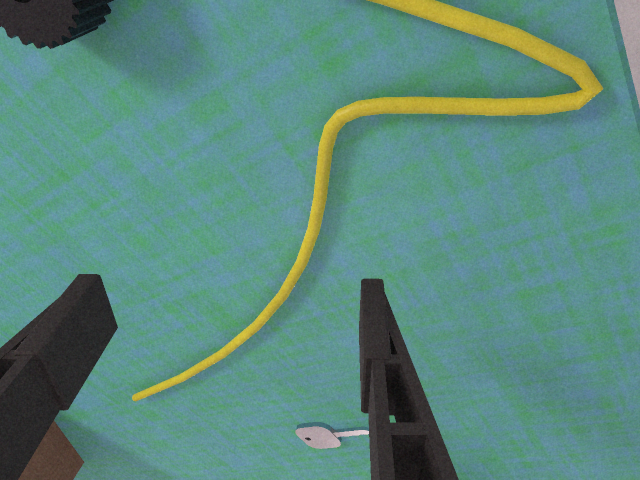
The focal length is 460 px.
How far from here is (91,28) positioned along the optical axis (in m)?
0.147

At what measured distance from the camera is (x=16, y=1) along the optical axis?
137mm

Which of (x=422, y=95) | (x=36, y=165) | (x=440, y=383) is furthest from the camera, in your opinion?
(x=440, y=383)

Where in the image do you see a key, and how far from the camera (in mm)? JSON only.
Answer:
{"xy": [325, 434], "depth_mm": 290}

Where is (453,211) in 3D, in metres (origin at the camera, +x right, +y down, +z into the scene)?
(0.049, -0.011, 0.165)

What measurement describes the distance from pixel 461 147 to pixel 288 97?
0.197ft

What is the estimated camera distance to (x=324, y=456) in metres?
0.318

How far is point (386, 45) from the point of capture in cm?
13.4

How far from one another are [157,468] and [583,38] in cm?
43.3

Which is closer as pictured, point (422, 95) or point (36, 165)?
point (422, 95)

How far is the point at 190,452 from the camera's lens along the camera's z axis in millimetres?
365

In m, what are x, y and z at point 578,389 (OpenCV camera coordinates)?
(0.125, 0.072, 0.211)

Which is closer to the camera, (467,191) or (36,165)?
(467,191)

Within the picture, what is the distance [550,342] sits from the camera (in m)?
0.196

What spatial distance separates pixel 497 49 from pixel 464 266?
0.278 ft

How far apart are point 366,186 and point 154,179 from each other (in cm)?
8.7

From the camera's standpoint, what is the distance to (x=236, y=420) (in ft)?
1.024

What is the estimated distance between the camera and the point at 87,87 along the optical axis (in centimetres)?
17.0
